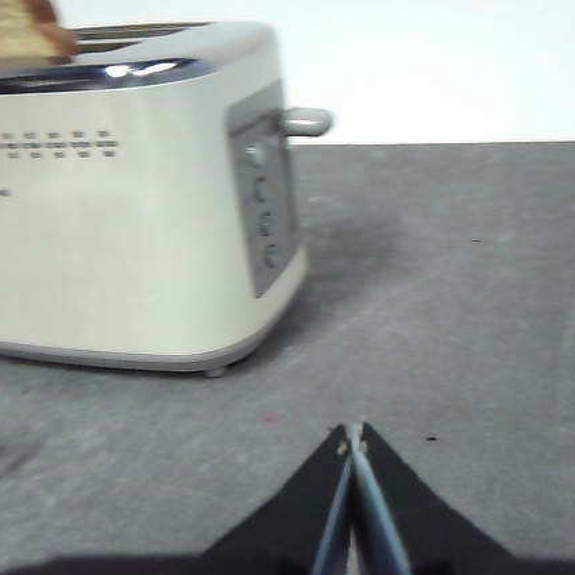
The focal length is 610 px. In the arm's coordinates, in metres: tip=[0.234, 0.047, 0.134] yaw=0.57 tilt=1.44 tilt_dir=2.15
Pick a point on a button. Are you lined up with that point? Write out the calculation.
Button: pixel (305, 122)
Spot straight below the gripper: below the image
Offset right in the image ≈ -0.029 m
Offset up in the image ≈ 0.270 m
Image right, in the arm's axes = (cos(yaw), sin(yaw)) = (cos(0.57), sin(0.57)) = (0.842, 0.540)
Image up, in the arm's axes = (-sin(yaw), cos(yaw)) = (-0.540, 0.842)
Move = offset right · image right + offset up · image up = -0.029 · (0.842, 0.540) + 0.270 · (-0.540, 0.842) = (-0.170, 0.212) m
Target = tip + move = (0.234, 0.047) + (-0.170, 0.212) = (0.064, 0.259) m
Length of the move = √((-0.170)² + 0.212²) = 0.272 m
Lined up (within 0.02 m)? 0.272 ≥ 0.02, so no
